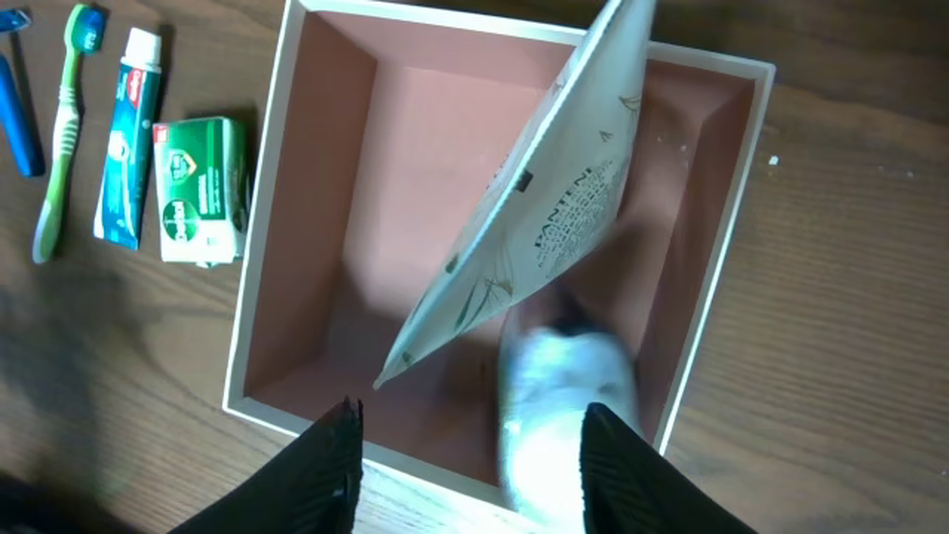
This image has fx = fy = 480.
In the wrist-mounted camera's picture, how far above or below the tool's aim does the container at (409, 83) appear?
5.1 centimeters up

Test item: indicate whether the container at (409, 83) is located left or right of the gripper.
left

How far forward of the tool tip is the container at (409, 83), along the tool axis?
around 23.1 centimeters

